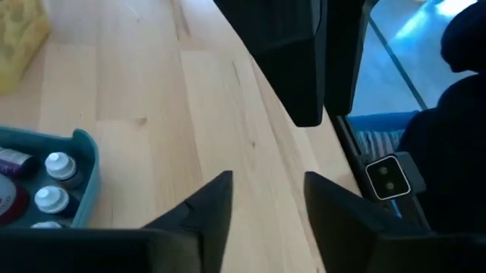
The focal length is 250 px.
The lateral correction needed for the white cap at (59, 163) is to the left.
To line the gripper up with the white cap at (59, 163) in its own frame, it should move 147 millimeters left and 22 millimeters down.
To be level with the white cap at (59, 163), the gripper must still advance 65 millimeters.
